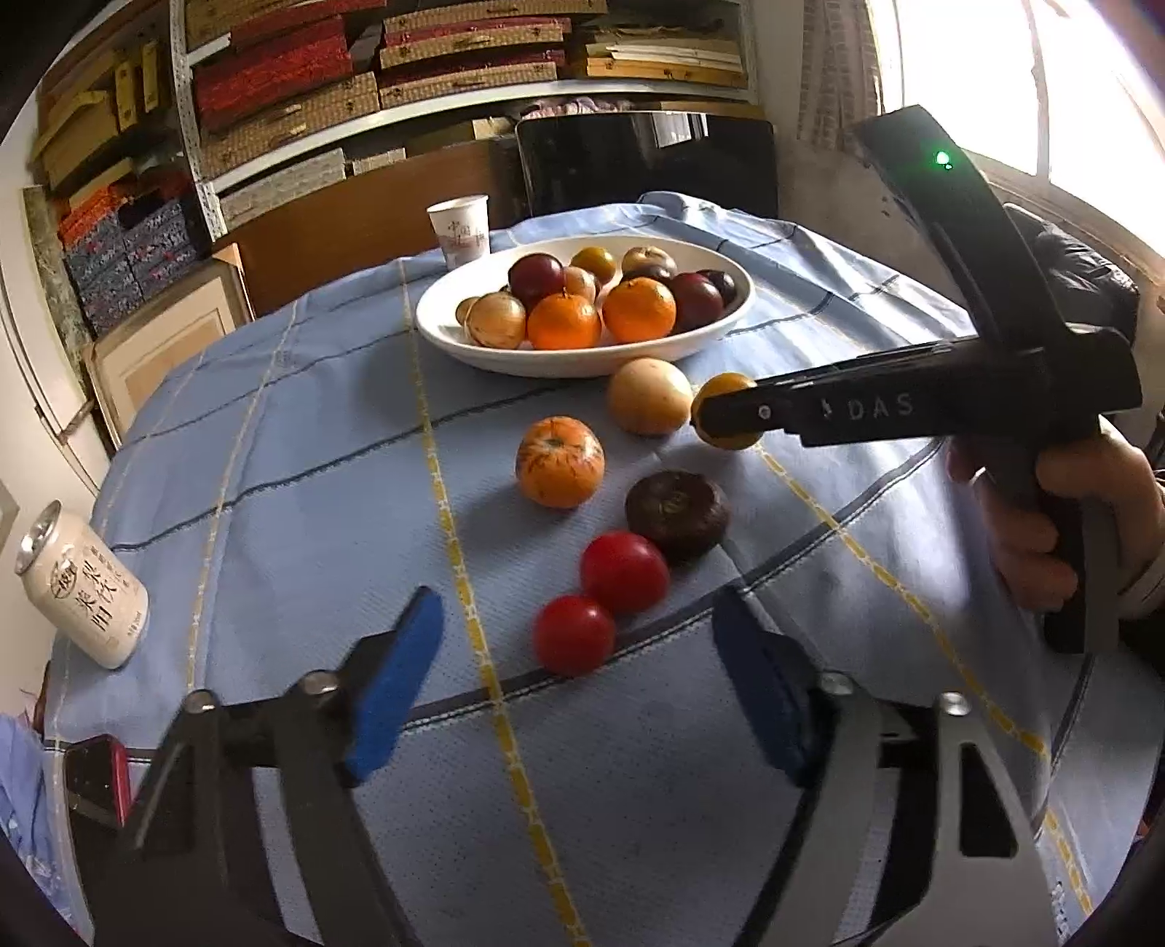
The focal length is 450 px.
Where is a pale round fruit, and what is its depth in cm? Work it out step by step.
Location: (649, 393)
Edges: (650, 358), (650, 435)
Size in pixels = 435 - 358 = 77 px
True size ≈ 4.0 cm
Distance from the camera = focal length * true size / size in pixels = 450 * 4.0 / 77 = 23.4 cm
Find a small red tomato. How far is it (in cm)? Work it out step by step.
Location: (625, 570)
Edges: (580, 572), (668, 572)
Size in pixels = 668 - 580 = 88 px
True size ≈ 3.1 cm
Distance from the camera = focal length * true size / size in pixels = 450 * 3.1 / 88 = 15.9 cm
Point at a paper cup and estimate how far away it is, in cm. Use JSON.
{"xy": [459, 221], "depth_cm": 43.5}
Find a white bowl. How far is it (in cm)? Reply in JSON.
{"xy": [479, 277], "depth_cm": 37.5}
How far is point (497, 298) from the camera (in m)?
0.27
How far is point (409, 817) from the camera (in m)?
0.11
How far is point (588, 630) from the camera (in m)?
0.14
